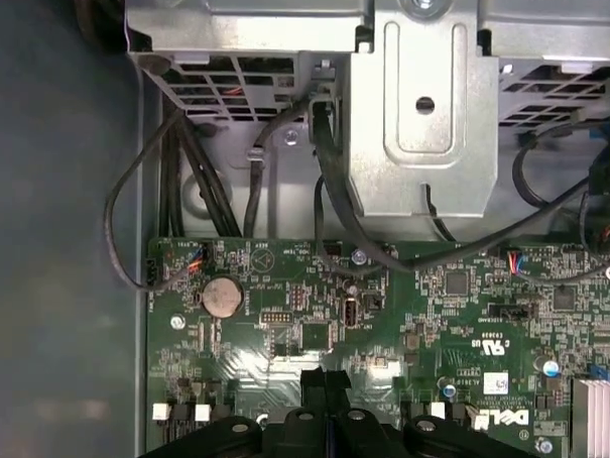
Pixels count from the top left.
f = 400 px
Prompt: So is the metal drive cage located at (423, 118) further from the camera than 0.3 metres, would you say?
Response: no

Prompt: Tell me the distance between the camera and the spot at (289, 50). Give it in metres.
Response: 0.133

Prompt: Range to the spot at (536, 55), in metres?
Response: 0.134

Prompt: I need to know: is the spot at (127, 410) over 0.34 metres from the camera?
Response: no

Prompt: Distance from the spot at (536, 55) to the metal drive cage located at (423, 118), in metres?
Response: 0.046

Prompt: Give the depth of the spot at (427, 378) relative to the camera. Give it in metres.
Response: 0.213

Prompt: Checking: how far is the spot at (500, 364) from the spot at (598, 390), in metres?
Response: 0.049

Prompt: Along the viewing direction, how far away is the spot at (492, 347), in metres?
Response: 0.213

